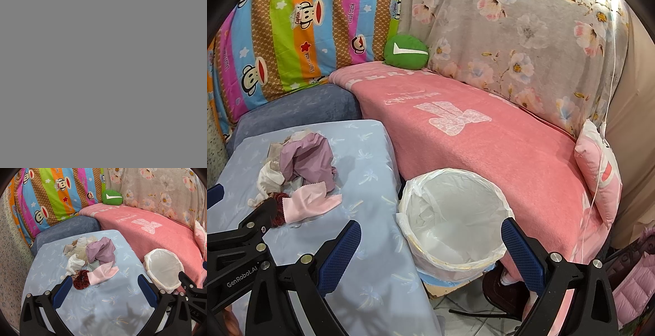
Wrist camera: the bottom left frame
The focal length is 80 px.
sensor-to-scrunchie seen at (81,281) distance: 278 mm
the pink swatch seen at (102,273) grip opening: 58 mm
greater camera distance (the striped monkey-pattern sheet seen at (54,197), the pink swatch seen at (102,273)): The striped monkey-pattern sheet
